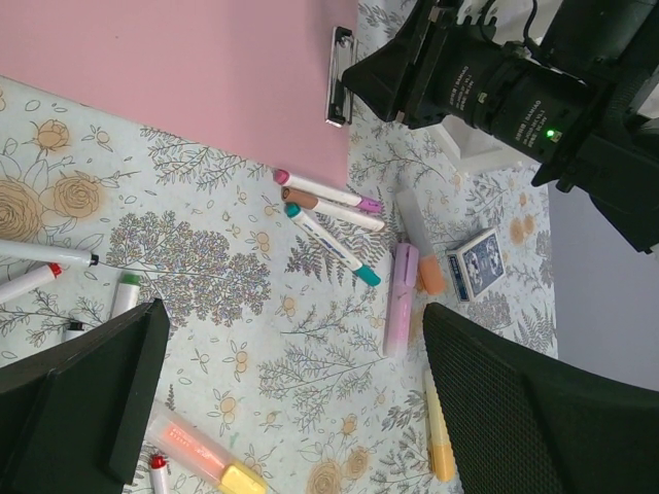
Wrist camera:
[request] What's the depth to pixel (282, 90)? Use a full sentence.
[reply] From the lens, pixel (282, 90) is about 0.384 m away.
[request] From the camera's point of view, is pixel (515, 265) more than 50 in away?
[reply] No.
